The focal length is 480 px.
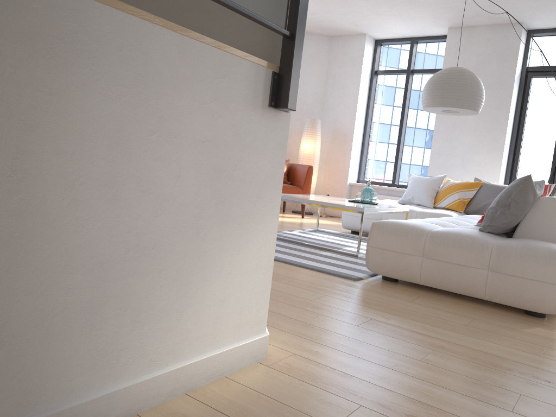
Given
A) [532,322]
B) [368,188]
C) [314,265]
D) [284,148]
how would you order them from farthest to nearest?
[368,188]
[314,265]
[532,322]
[284,148]

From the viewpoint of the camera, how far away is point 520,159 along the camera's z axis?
6879 millimetres

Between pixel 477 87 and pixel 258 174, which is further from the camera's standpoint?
pixel 477 87

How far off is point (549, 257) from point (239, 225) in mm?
2079

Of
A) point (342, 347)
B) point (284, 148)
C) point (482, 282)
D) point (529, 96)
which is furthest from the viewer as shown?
point (529, 96)

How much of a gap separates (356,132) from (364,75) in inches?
36.4

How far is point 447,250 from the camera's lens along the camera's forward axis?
3097 millimetres

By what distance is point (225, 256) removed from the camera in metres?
1.55

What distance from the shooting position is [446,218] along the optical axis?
4.47 metres

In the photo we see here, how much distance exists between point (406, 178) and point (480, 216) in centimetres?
277

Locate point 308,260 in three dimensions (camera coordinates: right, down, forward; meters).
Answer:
(0.24, 0.41, 3.80)

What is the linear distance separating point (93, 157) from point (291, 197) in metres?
3.56

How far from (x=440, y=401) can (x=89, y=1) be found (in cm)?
156

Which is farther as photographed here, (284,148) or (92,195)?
(284,148)

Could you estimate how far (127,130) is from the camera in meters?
1.18

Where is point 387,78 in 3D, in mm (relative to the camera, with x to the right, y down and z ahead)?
(1826, -2171, 8037)

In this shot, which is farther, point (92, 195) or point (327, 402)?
point (327, 402)

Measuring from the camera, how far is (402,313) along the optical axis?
2642 mm

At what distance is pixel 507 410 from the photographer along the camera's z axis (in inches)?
63.2

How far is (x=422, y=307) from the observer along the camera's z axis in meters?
2.82

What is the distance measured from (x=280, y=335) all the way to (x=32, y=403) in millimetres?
1144

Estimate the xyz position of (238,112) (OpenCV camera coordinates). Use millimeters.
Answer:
(-124, -298, 1500)

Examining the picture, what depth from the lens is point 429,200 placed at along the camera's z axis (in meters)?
5.93
